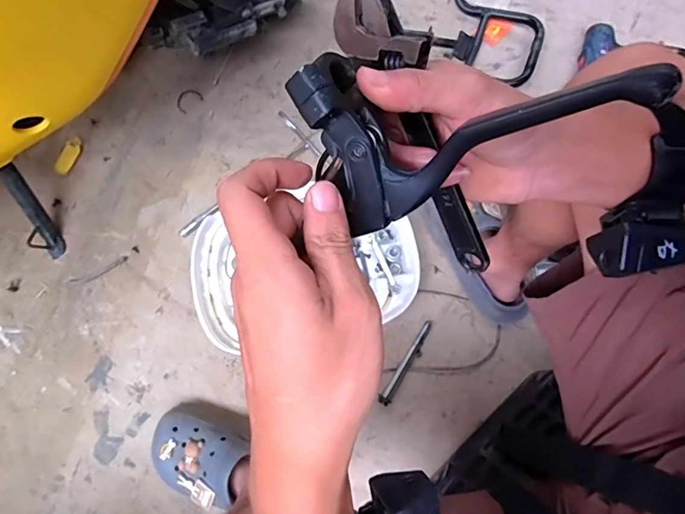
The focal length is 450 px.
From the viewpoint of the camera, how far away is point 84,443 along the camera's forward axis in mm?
681

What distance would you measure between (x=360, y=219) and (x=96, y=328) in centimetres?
66.0

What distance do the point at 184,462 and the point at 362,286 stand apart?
556 mm

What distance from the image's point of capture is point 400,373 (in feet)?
2.292

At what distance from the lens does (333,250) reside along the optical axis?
19.7 centimetres

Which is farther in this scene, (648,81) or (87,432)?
(87,432)

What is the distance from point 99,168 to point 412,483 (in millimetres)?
803

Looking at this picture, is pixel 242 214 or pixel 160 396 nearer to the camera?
pixel 242 214

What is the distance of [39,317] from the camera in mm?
739

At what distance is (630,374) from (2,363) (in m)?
0.856

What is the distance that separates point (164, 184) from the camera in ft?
2.643

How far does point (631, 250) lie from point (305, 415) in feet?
0.715

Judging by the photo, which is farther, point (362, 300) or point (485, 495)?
point (485, 495)

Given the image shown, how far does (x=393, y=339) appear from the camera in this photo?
724 millimetres

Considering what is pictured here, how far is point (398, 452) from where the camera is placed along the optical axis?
0.674 meters

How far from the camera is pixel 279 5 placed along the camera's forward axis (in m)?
0.717

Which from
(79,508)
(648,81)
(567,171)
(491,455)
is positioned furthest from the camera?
(79,508)

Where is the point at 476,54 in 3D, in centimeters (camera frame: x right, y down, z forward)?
(25.6, -38.6, 85.6)

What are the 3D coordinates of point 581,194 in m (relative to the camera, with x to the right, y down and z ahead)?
(0.148, -0.039, 0.277)

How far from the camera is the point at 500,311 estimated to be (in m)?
0.695

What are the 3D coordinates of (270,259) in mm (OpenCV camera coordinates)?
(-29, 1, 180)

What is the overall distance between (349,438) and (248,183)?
11.6 centimetres

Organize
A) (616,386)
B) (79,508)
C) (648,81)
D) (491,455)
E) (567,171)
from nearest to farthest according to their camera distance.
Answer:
1. (648,81)
2. (567,171)
3. (616,386)
4. (491,455)
5. (79,508)
